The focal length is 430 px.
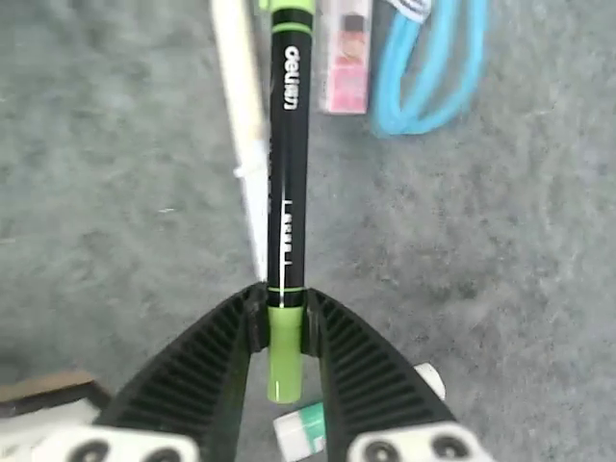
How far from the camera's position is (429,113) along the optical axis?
201 mm

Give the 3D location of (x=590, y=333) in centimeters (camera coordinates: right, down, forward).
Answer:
(15.1, 5.6, 24.0)

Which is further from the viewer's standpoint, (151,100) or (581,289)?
(581,289)

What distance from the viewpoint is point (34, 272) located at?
0.595 ft

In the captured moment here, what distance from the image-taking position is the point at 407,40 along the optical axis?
7.51 inches

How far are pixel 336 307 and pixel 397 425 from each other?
4.5 cm

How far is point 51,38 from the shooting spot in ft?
0.55

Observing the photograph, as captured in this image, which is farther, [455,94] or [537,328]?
[537,328]

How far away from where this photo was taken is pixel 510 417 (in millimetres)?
240

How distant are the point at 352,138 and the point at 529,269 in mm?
117

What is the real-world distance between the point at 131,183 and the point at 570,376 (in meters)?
0.25

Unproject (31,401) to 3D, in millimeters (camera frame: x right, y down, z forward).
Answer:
(-122, 73, 184)

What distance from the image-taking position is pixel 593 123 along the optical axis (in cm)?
21.9

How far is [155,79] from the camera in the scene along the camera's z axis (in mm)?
177

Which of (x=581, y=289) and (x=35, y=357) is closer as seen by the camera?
(x=35, y=357)

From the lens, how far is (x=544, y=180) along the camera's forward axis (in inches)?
8.64

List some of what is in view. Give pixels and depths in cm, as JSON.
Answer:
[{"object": "black-and-green pen", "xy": [287, 184], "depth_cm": 12.4}, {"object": "white-and-green eraser", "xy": [309, 427], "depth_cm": 19.8}, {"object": "white pen", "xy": [241, 96], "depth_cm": 18.2}]

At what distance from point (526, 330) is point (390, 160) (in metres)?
0.12
